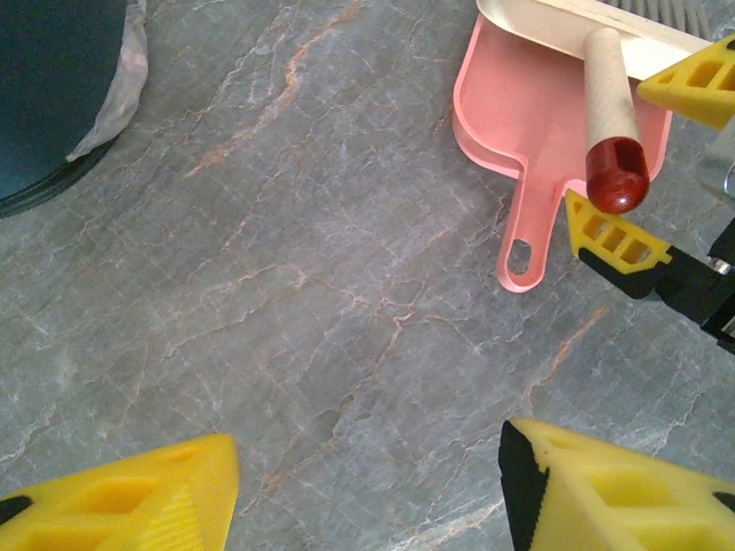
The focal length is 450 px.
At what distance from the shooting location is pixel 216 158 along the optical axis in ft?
0.976

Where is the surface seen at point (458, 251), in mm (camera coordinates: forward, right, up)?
(295, 63, 16)

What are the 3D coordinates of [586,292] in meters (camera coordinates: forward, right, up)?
(0.294, 0.147, -0.010)

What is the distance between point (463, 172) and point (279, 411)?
195 millimetres

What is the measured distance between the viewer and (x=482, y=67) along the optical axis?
0.310 meters

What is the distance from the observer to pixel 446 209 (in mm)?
298

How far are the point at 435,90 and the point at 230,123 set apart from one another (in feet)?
0.464

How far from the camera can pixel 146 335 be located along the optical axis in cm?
28.1

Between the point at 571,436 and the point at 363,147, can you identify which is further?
the point at 363,147

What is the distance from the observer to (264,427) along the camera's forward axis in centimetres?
27.7

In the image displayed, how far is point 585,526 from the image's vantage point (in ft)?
0.194

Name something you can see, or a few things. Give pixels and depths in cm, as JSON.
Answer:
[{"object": "pink dustpan", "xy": [517, 103], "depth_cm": 30.8}]

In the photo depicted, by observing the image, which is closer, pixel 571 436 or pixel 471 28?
pixel 571 436

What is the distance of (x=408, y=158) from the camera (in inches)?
11.90

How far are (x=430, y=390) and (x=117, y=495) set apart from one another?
0.230 meters

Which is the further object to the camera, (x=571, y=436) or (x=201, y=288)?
(x=201, y=288)

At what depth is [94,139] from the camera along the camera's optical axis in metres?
0.281

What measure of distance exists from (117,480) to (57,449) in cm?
25.8
